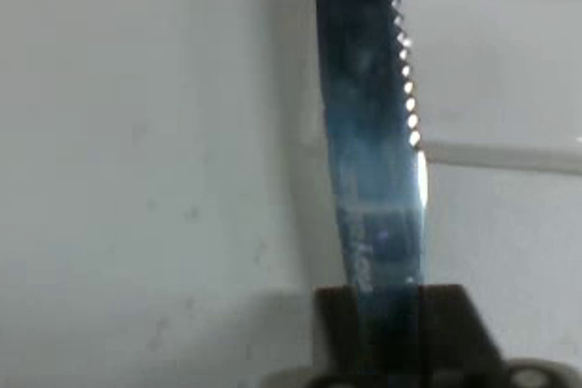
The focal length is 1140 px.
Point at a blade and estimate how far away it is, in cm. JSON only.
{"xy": [377, 159], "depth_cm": 19.2}
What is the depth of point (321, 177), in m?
0.226
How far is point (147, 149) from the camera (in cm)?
23.0
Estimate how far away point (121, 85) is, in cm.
23.2
